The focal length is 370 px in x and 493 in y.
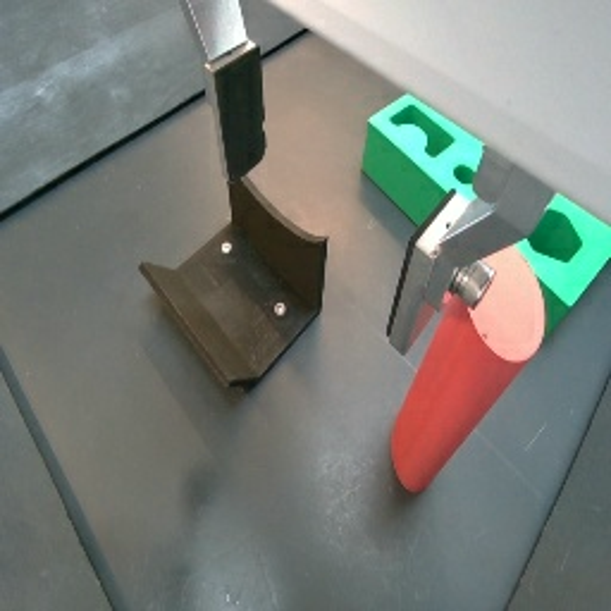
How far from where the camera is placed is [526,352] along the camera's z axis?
0.155m

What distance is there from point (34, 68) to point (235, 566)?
55.6 centimetres

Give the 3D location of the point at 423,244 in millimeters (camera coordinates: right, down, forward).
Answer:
(39, -14, 115)

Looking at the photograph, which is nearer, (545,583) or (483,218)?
(483,218)

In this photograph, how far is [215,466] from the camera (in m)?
0.280

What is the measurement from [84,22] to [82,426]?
0.504 m

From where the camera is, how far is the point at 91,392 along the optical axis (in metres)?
0.304

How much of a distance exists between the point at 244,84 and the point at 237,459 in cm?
21.1

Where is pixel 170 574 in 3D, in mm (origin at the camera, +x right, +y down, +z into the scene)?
(-86, 136, 249)

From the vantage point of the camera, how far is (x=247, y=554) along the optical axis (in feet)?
0.837

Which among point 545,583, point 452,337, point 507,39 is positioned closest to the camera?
point 507,39

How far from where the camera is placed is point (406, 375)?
317 millimetres

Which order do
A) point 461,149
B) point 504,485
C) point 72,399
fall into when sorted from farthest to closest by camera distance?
1. point 461,149
2. point 72,399
3. point 504,485

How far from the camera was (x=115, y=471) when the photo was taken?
0.277 metres

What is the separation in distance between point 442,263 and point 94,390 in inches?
11.51

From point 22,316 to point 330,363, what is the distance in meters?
0.279

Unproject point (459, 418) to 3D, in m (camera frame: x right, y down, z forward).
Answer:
(0.084, 0.045, 0.194)

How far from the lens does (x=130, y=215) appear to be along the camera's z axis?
39.1 centimetres

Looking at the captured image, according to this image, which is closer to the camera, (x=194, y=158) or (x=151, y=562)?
(x=151, y=562)

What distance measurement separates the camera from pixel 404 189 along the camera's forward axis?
1.276 ft

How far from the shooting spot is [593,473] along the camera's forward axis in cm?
26.6

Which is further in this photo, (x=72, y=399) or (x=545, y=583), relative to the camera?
(x=72, y=399)

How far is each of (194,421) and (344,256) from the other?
18.4cm
